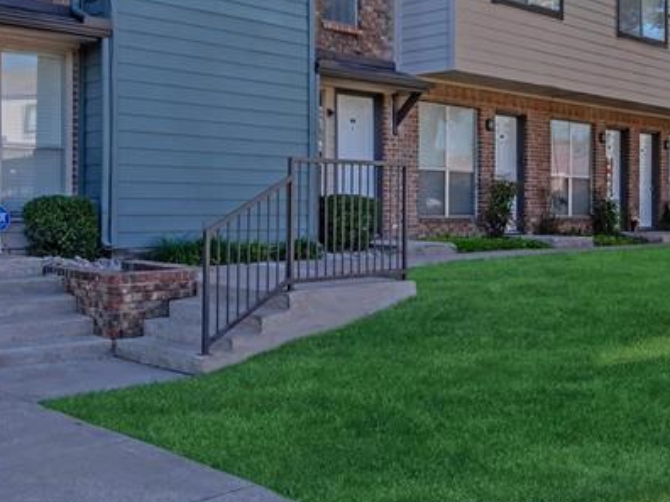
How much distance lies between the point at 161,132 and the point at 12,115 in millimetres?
1599

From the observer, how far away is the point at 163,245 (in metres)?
9.82

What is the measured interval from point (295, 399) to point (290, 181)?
1856mm

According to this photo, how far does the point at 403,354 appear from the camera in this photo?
6.97 meters

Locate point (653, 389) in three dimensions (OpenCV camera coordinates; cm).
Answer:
(182, 78, 607)

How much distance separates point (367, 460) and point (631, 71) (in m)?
14.3

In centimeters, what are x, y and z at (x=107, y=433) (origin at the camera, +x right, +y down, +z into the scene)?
(-124, 98, 511)

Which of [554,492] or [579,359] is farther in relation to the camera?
[579,359]

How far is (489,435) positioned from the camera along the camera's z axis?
512cm

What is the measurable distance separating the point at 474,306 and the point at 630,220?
11.8 meters

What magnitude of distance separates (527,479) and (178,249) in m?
6.00

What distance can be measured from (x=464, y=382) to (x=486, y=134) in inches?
398

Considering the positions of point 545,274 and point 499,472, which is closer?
point 499,472

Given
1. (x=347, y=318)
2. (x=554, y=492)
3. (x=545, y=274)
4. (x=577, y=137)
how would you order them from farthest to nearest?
(x=577, y=137) → (x=545, y=274) → (x=347, y=318) → (x=554, y=492)

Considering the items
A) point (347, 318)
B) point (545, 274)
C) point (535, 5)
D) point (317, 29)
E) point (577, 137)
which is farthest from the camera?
point (577, 137)

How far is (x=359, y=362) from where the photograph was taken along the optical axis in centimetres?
672

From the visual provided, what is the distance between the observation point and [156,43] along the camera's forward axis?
9683 mm

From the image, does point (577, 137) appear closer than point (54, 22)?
No

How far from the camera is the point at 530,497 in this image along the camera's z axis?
13.9 feet

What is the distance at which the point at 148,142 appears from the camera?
969 cm

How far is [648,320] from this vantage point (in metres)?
8.14

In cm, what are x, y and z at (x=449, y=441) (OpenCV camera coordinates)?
(53, 93, 499)

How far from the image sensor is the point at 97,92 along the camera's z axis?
9.31 meters
